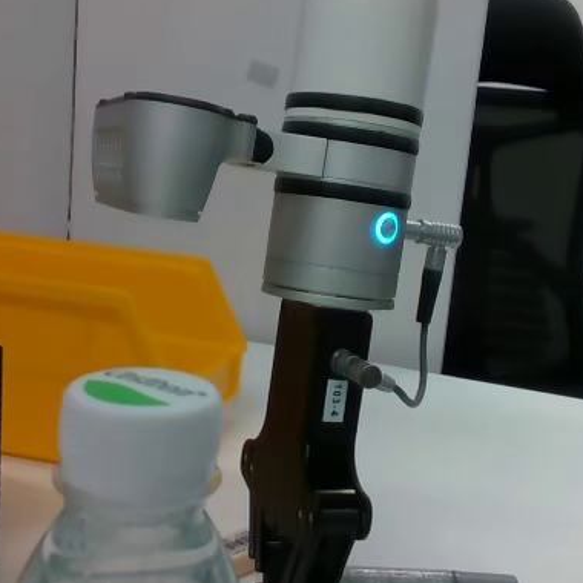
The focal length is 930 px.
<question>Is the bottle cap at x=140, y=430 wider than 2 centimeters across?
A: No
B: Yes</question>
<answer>B</answer>
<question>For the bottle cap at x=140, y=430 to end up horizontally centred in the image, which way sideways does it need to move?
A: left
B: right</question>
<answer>B</answer>
